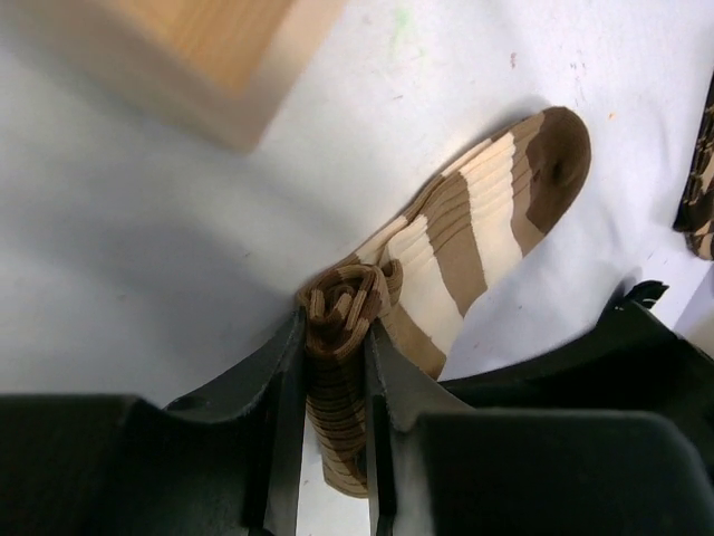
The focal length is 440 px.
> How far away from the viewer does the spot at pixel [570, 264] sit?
Approximately 288 mm.
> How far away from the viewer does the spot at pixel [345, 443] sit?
Approximately 152 mm.
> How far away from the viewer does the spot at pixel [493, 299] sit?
Approximately 240 mm.
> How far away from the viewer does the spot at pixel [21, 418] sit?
Approximately 33 mm.
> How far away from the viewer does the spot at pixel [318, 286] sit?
Approximately 150 mm.
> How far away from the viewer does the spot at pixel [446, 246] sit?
Approximately 182 mm.
